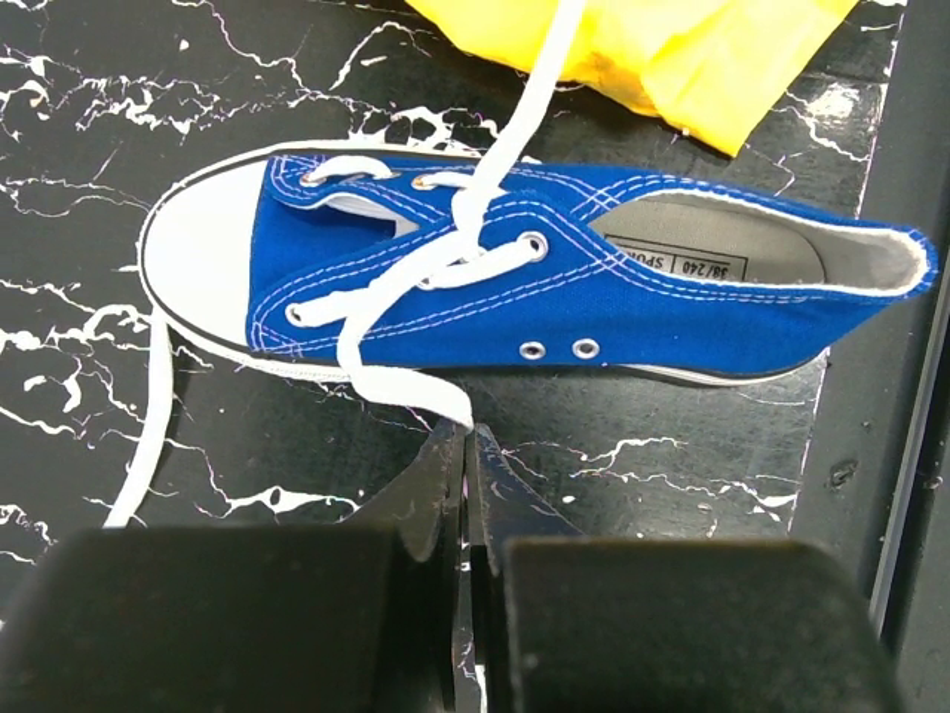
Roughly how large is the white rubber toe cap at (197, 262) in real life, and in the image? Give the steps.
True size ≈ 5.5 cm
Edges: (190, 325), (207, 177)
Size in pixels = √((207 - 190)² + (325 - 177)²) = 149 px
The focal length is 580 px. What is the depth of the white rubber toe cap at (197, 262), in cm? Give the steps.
Depth = focal length · true size / size in pixels = 580 · 5.5 / 149 = 21.4 cm
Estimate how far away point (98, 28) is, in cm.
26.2
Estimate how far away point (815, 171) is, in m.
0.216
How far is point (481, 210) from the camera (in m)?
0.161
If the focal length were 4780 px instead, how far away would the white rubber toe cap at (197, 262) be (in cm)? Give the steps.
Depth = focal length · true size / size in pixels = 4780 · 5.5 / 149 = 176.4 cm
